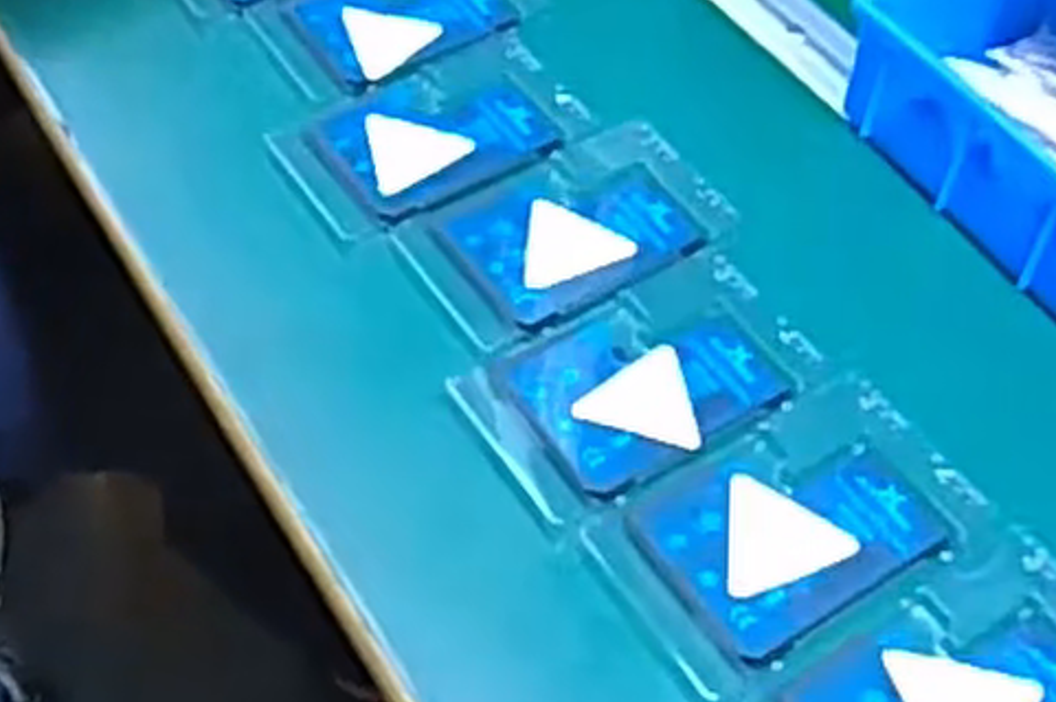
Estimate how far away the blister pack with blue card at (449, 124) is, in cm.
66.0
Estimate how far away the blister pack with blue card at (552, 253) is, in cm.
62.4
